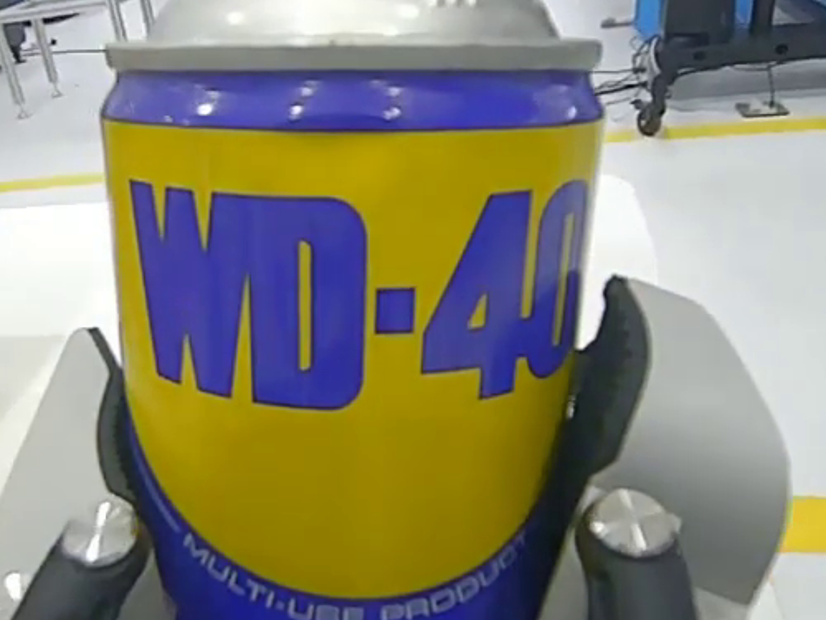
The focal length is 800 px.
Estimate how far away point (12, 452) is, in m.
0.355
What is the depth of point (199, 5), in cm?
8.4
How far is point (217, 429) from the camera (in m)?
0.089
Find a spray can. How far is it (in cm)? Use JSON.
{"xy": [352, 139], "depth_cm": 7.6}
